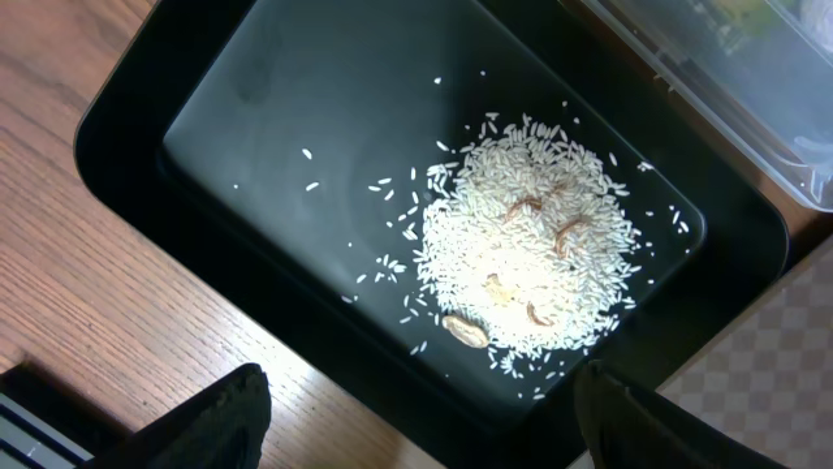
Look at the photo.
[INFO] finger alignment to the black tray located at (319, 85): Left: 1.9in and up: 1.9in.
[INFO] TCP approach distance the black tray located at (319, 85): 5.8in.
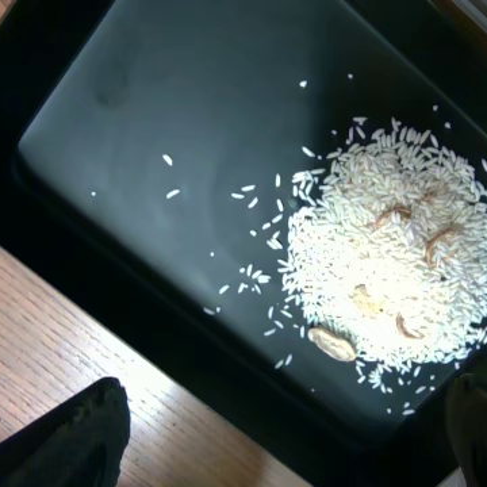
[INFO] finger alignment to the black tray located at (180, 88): Left: 1.9in and up: 1.9in.
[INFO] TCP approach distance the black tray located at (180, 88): 5.8in.
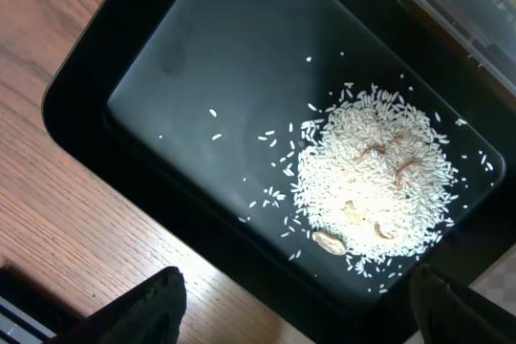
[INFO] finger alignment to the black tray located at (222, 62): Left: 1.9in and up: 1.9in.
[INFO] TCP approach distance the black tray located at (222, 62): 5.8in.
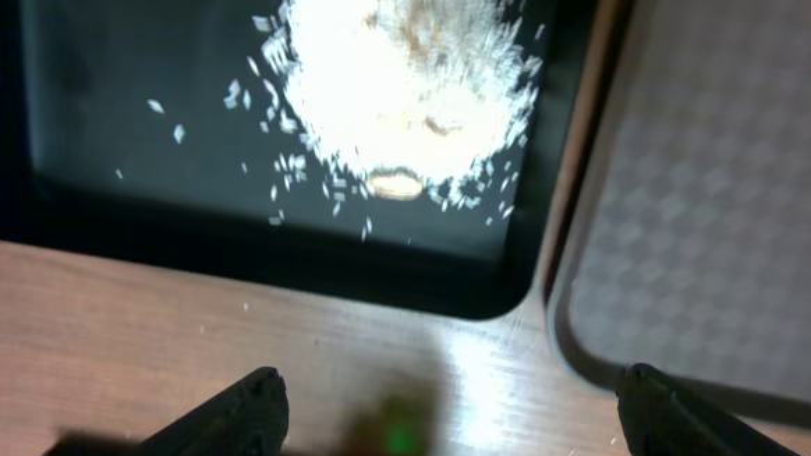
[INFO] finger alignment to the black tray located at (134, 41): Left: 6.0in and up: 2.3in.
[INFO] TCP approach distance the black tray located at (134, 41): 6.4in.
